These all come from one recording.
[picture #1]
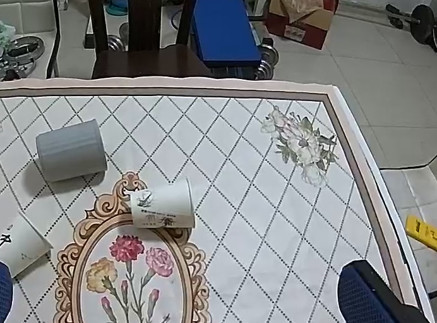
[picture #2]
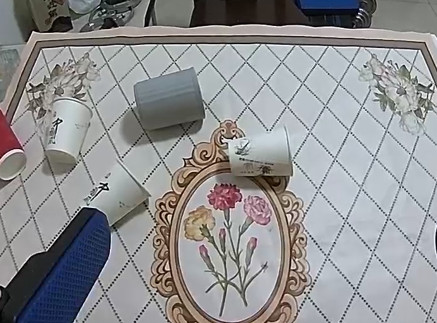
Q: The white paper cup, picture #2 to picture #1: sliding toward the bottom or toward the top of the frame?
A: Toward the bottom.
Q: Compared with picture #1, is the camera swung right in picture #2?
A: No.
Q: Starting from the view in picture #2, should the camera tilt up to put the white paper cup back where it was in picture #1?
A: Yes.
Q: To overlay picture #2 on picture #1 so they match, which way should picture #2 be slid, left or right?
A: Left.
